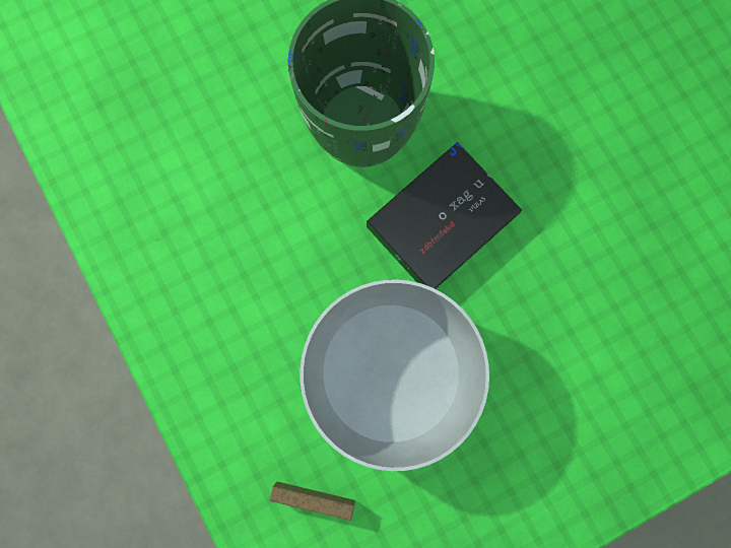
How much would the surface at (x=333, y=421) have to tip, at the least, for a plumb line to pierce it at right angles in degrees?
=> about 77 degrees
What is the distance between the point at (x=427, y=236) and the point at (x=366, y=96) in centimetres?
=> about 11.3 centimeters
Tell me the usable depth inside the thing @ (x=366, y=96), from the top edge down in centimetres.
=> about 9.7 centimeters
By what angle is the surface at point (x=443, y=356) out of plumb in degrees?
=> about 90 degrees
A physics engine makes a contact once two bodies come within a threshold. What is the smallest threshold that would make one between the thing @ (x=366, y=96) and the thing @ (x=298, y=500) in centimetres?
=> about 21.3 centimeters
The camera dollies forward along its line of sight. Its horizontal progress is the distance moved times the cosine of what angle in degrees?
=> about 82 degrees
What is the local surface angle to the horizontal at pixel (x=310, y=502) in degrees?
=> about 1 degree
